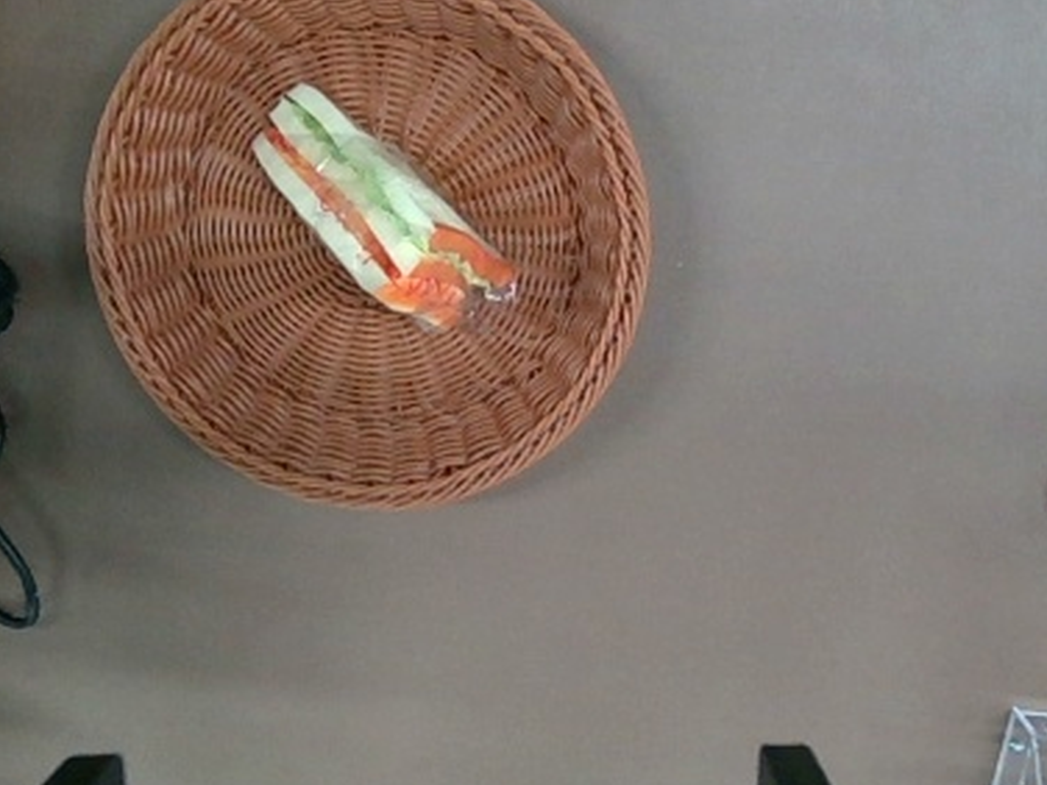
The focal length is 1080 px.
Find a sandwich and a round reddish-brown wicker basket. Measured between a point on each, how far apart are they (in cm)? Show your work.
Sandwich: pixel (382, 207), depth: about 49.8 cm
Round reddish-brown wicker basket: pixel (174, 352), depth: about 58.6 cm
Difference across the image: about 14.6 cm
Depth difference = 58.6 - 49.8 = 8.8 cm
Straight-line distance = sqrt(difference across the image^2 + depth difference^2) = sqrt(14.6^2 + 8.8^2) = 17.0 cm
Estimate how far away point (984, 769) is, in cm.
70.5
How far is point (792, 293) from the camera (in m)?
0.623
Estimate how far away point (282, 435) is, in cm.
60.6
